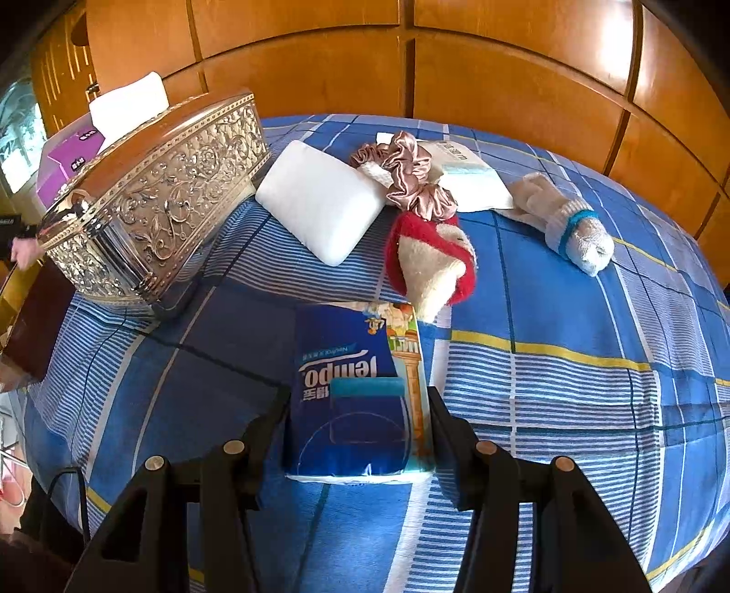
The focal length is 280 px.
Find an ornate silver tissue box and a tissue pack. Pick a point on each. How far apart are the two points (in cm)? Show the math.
Ornate silver tissue box: at (132, 227), depth ≈ 9.5 cm
Tissue pack: at (358, 425), depth ≈ 8.9 cm
Difference across the image ≈ 13.3 cm
Depth difference = 9.5 − 8.9 = 0.6 cm
Distance = √(difference across the image² + depth difference²) = √(13.3² + 0.6²) = 13.3 cm
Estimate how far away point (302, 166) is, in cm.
16.3
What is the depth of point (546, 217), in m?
0.169
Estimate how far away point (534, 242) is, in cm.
18.4
